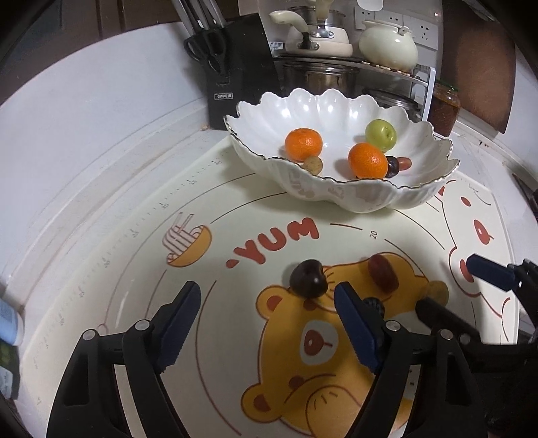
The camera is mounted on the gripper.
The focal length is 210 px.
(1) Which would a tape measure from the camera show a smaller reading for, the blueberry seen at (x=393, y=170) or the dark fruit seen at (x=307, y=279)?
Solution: the dark fruit
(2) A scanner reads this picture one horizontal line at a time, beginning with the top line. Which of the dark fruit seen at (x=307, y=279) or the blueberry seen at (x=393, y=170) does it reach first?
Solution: the blueberry
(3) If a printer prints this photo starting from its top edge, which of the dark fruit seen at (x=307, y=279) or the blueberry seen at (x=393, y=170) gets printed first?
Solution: the blueberry
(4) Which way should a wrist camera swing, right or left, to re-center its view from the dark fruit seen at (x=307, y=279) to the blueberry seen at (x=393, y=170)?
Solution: right
